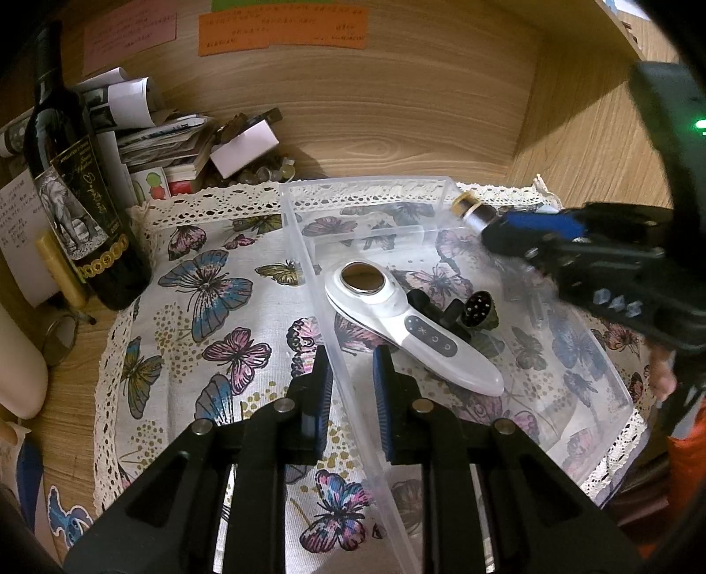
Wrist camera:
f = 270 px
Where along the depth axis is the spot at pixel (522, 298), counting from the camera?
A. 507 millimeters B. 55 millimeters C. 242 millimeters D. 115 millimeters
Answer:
C
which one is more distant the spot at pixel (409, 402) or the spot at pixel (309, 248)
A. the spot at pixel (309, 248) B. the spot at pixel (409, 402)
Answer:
A
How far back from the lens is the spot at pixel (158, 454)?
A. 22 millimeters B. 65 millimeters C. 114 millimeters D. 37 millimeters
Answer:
C
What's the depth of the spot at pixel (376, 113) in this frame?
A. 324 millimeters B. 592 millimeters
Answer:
A
